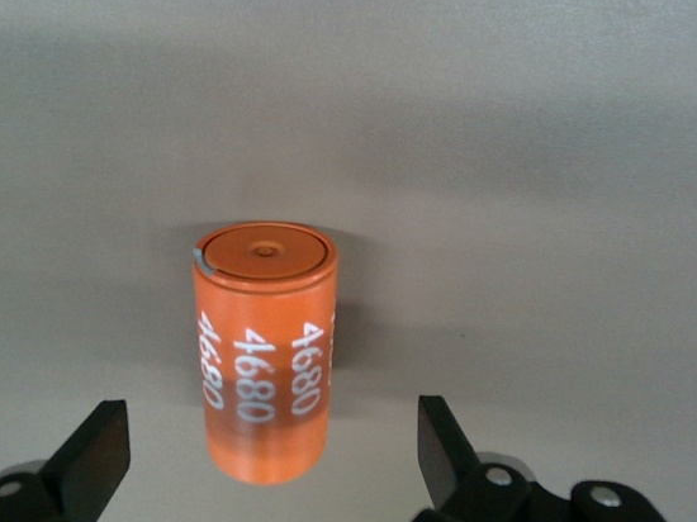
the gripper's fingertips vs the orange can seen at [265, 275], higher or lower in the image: Lower.
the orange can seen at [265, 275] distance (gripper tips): 5.2 centimetres.
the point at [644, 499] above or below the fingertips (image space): Below.
